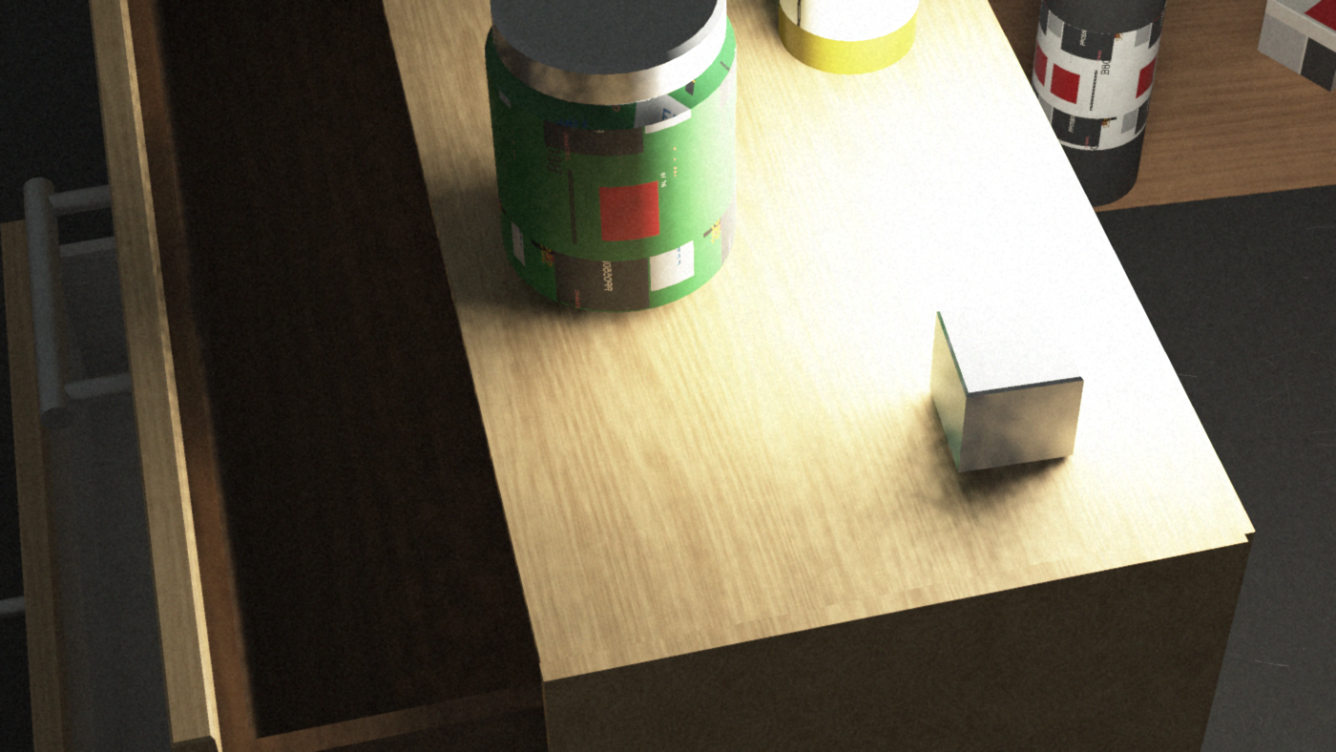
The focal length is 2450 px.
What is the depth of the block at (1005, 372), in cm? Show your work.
Real size ≈ 4.7 cm
Opposite edges: (995, 303), (1019, 463)
Apparent size = √((1019 − 995)² + (463 − 303)²) = 162 px
Distance from the camera = focal length × real size / apparent size = 2450 × 4.7 / 162 = 71.1 cm
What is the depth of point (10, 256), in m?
1.101
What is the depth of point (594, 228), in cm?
72.1
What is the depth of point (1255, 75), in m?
1.329
